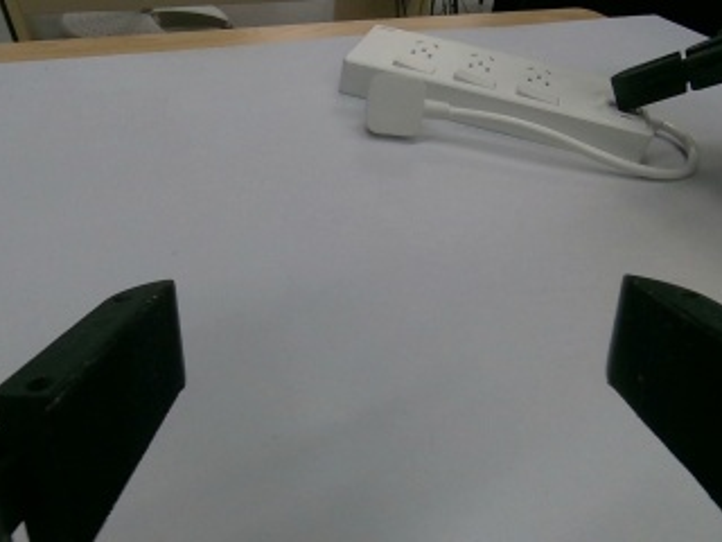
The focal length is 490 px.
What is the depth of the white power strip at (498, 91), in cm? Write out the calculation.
Actual size: about 25.1 cm
Opposite edges: (353, 52), (693, 145)
Size in the image = sqrt((693 - 353)^2 + (145 - 52)^2) = 352 px
Distance from the camera = focal length * actual size / size in the image = 490 * 25.1 / 352 = 34.9 cm
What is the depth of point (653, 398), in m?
0.085
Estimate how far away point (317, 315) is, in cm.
21.1
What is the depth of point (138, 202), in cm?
25.3
